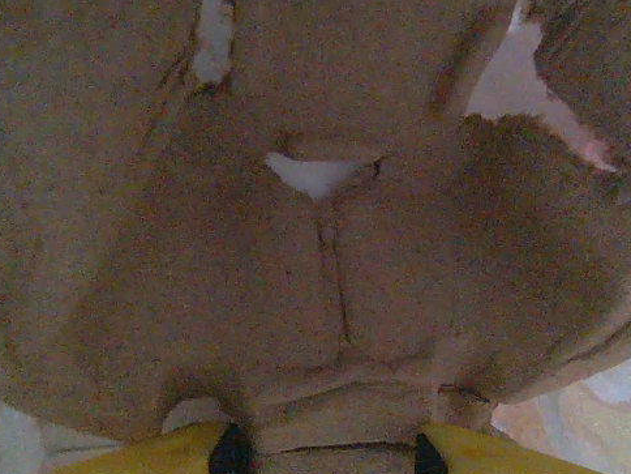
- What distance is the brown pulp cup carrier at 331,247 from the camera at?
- 9.1 cm.
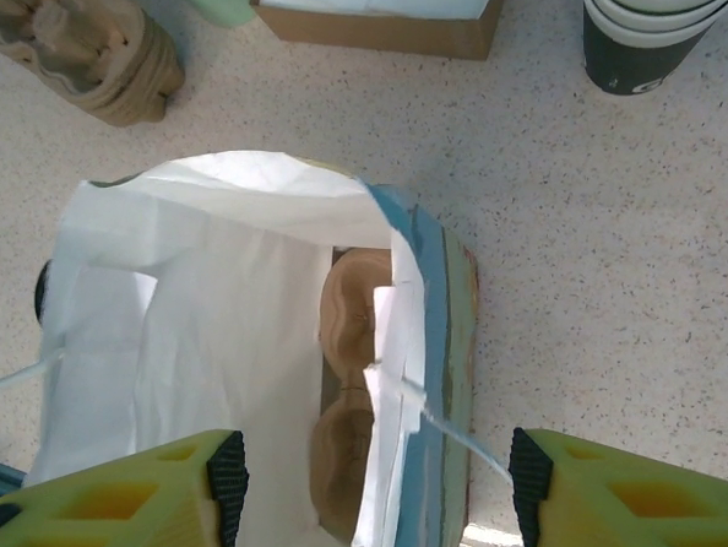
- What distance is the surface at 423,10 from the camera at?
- 37.1 cm.
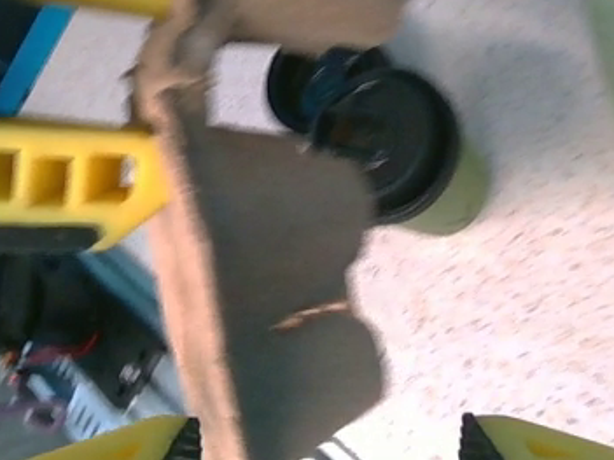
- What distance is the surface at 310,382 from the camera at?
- 15.1 cm.
